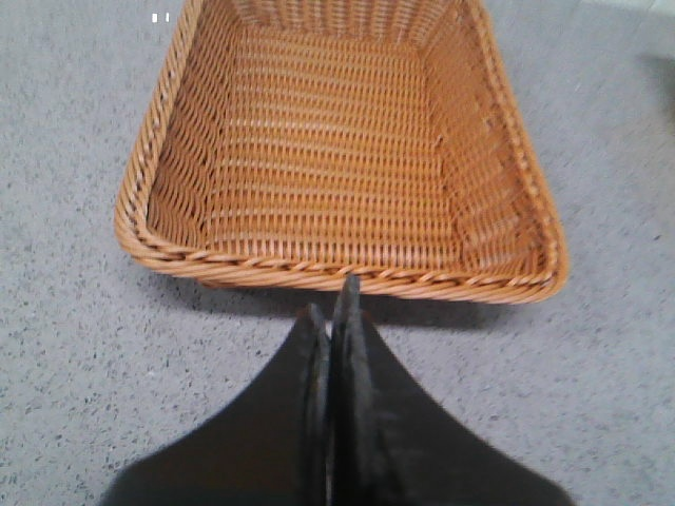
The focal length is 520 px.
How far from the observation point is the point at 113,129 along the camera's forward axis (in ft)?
1.26

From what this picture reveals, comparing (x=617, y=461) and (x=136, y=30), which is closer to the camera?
(x=617, y=461)

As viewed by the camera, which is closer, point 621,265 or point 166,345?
point 166,345

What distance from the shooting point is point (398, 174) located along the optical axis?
1.262ft

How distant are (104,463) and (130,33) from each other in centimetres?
36.3

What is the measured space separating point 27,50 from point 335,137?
265 millimetres

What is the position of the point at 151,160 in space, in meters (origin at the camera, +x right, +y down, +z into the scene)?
(-0.102, -0.038, 0.284)

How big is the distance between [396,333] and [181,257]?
13.8 cm

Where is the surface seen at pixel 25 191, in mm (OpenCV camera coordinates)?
(-203, -25, 339)

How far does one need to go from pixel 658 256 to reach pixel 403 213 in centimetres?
20.1

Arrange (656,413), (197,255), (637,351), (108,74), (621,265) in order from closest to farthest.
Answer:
(197,255) < (656,413) < (637,351) < (621,265) < (108,74)

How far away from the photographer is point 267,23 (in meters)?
0.48

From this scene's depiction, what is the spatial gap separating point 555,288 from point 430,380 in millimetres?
87

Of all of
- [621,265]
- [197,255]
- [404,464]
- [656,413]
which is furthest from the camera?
[621,265]

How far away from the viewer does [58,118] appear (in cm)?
38.4

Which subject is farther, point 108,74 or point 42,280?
point 108,74

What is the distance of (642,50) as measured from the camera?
590 mm

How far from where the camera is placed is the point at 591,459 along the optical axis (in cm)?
28.8

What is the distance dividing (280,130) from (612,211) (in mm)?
271

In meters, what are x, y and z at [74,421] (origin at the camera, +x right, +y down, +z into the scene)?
(-0.131, 0.095, 0.259)

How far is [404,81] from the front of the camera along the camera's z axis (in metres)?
0.46

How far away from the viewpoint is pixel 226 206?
0.34 m

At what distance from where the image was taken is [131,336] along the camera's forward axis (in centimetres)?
29.0
